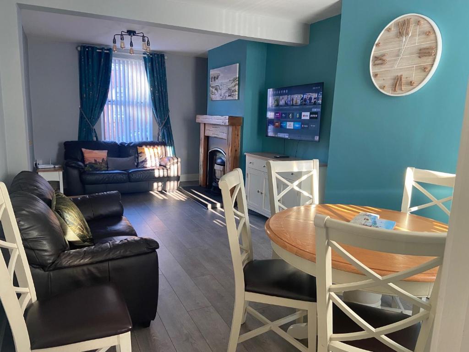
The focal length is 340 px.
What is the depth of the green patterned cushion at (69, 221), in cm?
231.8
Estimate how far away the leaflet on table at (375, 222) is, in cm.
187.8
